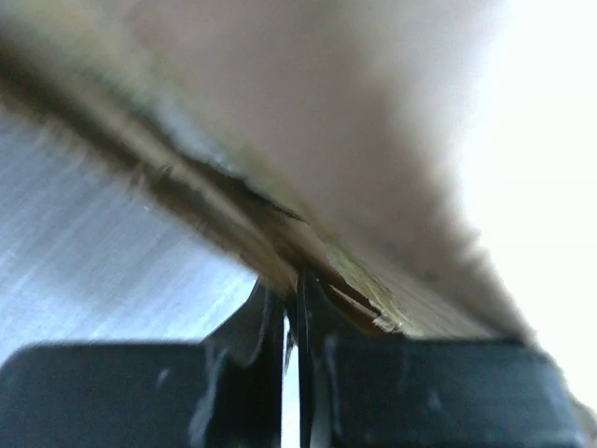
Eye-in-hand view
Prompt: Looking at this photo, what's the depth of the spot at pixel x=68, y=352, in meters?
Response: 0.033 m

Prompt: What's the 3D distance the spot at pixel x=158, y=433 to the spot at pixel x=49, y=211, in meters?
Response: 0.157 m

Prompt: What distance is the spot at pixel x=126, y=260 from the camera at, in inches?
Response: 6.9 in

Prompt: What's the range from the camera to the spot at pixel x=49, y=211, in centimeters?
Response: 15.3 cm

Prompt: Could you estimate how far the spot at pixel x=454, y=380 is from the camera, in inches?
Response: 1.2 in

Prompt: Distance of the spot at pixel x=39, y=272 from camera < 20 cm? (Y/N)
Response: Y

